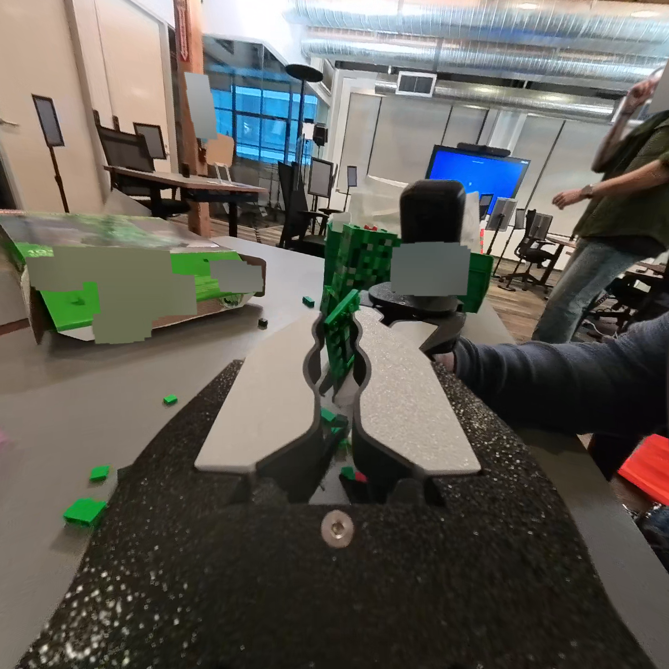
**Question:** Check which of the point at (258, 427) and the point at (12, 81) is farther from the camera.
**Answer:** point at (12, 81)

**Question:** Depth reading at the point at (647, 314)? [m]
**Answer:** 2.07

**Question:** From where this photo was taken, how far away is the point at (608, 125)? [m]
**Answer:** 4.54

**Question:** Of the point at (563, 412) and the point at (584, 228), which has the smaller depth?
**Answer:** point at (563, 412)

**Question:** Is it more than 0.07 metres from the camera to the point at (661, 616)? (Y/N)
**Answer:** Y.

